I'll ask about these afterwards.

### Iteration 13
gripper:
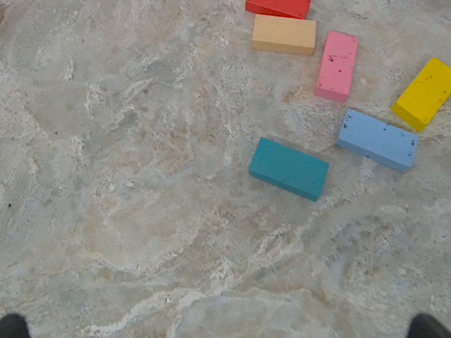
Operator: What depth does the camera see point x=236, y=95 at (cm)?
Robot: 36.7 cm.
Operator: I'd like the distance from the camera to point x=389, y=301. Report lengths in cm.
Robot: 31.5 cm.
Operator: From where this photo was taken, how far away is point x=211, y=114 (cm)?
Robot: 36.2 cm.
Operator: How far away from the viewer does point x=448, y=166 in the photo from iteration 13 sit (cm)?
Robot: 34.3 cm.
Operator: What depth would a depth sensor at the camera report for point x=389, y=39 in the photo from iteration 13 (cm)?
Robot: 38.2 cm.

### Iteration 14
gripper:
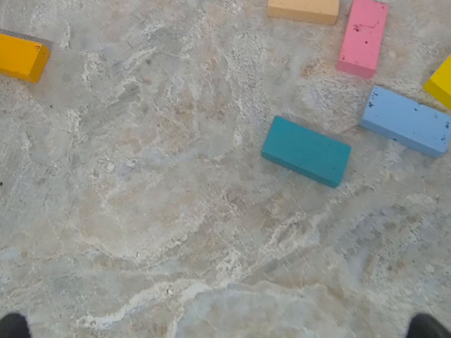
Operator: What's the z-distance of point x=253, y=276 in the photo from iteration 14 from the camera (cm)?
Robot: 29.1 cm.
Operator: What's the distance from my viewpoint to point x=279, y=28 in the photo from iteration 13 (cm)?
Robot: 37.1 cm.
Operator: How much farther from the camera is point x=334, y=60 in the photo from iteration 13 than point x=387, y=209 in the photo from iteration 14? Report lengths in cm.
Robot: 6.2 cm.
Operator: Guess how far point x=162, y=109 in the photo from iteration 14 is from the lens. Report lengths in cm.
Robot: 32.2 cm.
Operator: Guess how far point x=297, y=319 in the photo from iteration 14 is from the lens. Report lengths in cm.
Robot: 28.4 cm.
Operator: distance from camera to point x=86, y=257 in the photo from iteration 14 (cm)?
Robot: 29.9 cm.
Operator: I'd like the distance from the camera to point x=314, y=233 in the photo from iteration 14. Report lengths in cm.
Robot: 29.6 cm.
